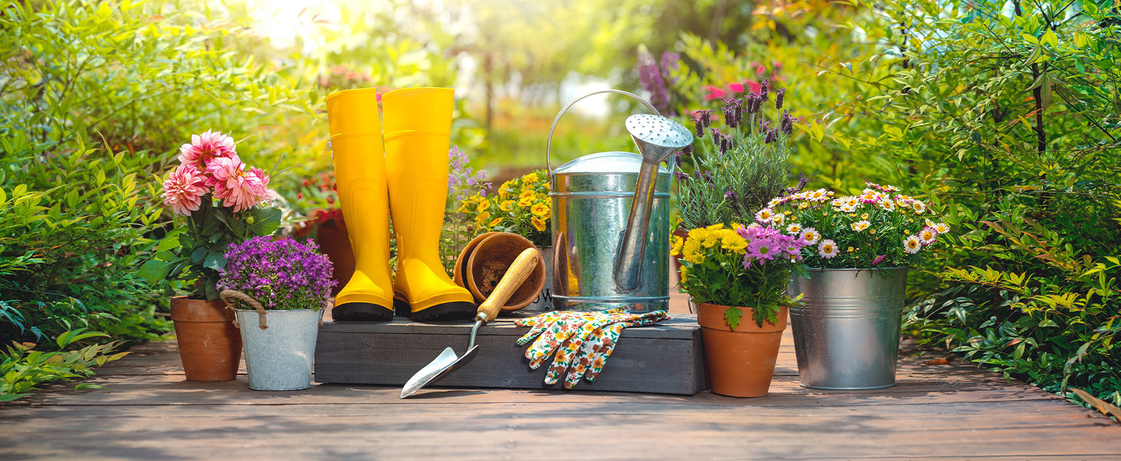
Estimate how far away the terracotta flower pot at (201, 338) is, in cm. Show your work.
Endpoints: (205, 299), (205, 381)
Actual size ≈ 23.8 cm
Size in pixels = 381 - 299 = 82 px
Focal length ≈ 790 px
Distance = focal length × actual size / size in pixels = 790 × 23.8 / 82 = 229.3 cm
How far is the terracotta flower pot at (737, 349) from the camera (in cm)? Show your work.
Endpoints: (741, 306), (741, 397)
Actual size ≈ 24.0 cm
Size in pixels = 397 - 306 = 91 px
Distance = focal length × actual size / size in pixels = 790 × 24.0 / 91 = 208.4 cm
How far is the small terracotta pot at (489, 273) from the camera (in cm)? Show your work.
Endpoints: (457, 276), (545, 276)
Actual size ≈ 29.3 cm
Size in pixels = 545 - 457 = 88 px
Distance = focal length × actual size / size in pixels = 790 × 29.3 / 88 = 263.0 cm
